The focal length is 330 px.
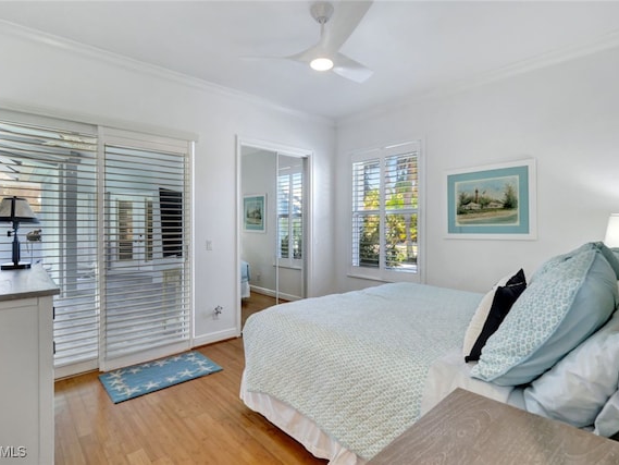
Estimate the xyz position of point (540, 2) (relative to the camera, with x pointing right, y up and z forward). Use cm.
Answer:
(155, 154, 228)

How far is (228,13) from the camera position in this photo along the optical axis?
231 centimetres

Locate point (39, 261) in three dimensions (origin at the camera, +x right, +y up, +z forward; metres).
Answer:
(-2.15, -0.23, 2.57)

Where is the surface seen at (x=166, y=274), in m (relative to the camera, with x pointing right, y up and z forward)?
(-1.41, -0.42, 3.23)

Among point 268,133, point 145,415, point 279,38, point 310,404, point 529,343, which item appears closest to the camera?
point 529,343

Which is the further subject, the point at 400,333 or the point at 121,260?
the point at 121,260

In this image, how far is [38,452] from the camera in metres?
1.41

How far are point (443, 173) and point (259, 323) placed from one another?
2628 millimetres

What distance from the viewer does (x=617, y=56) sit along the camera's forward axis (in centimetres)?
270

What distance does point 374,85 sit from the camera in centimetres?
358

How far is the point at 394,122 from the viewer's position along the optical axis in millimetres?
4098

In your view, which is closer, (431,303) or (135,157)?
(431,303)

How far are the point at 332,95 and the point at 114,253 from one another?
282 cm

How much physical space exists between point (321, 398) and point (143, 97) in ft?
9.85

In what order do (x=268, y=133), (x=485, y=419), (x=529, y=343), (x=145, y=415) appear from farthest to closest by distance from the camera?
(x=268, y=133), (x=145, y=415), (x=529, y=343), (x=485, y=419)

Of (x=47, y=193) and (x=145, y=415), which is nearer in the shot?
(x=145, y=415)

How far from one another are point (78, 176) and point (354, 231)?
3.18m

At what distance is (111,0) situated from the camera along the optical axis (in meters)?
2.17

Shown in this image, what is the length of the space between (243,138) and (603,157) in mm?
3327

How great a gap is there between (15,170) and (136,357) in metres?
1.84

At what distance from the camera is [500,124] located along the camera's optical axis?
3.28 meters

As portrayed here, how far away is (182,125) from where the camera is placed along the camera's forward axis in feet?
10.9

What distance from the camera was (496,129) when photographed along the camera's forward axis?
10.9 ft
